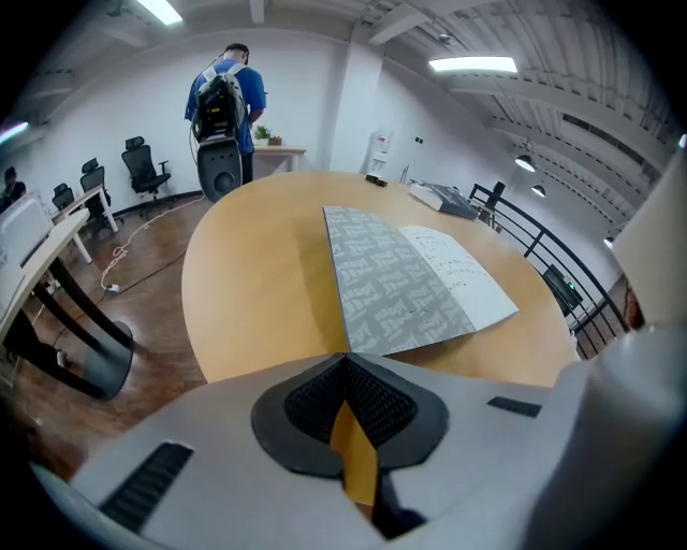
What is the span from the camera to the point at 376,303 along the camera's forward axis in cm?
13.5

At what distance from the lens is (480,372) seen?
0.396ft

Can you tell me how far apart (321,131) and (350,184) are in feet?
8.61

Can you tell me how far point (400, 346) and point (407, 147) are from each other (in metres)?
3.95

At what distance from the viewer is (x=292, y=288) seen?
159 mm

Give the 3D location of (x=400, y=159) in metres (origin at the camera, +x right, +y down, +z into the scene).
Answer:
(1.175, -2.433, 2.879)

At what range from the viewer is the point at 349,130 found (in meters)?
2.10

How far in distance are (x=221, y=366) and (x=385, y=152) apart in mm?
3370

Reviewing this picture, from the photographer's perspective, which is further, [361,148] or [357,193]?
[361,148]

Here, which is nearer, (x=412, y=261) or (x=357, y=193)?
(x=412, y=261)

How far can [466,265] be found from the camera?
234mm

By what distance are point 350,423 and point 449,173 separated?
505.1 cm

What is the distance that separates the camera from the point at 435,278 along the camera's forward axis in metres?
0.19

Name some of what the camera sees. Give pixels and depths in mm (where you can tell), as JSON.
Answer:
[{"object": "open book", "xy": [414, 285], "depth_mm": 152}, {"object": "backpack", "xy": [223, 96]}]

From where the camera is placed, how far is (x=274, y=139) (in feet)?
6.11

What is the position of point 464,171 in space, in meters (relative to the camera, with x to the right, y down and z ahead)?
(3.270, -2.855, 3.393)

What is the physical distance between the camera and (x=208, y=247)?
177 mm

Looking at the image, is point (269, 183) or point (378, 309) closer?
point (378, 309)
